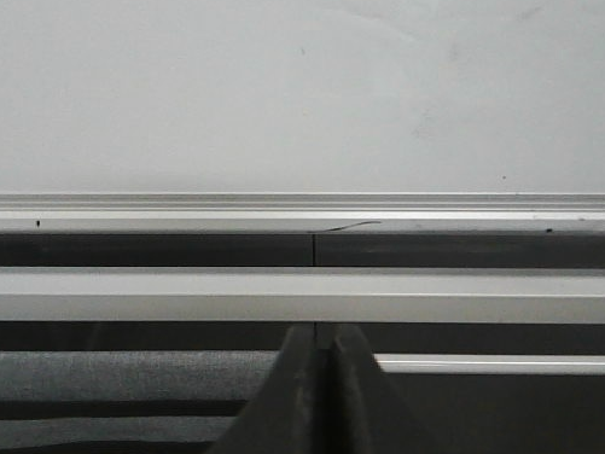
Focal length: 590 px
- How far does the camera sit from the spot at (x=158, y=201)?
- About 0.260 meters.
- camera distance: the spot at (x=108, y=178) less than the spot at (x=412, y=64)? (yes/no)
- No.
- Find the real distance, not the image one, between the spot at (x=108, y=178) and the spot at (x=255, y=124).
- About 0.069 meters.
- What's the length of the vector from the spot at (x=408, y=313) to the spot at (x=336, y=418)?
- About 0.210 meters.
- Need depth of the spot at (x=213, y=41) from the camera.
- About 0.216 meters.
- Estimate the distance that separates the spot at (x=412, y=64) and the spot at (x=213, y=41).
- About 0.073 meters.
- Which is at less depth: the spot at (x=408, y=313) or the spot at (x=336, y=418)?
- The spot at (x=336, y=418).
- I'm checking: the spot at (x=255, y=124) further than 0.5 meters from the camera? (yes/no)
- No.
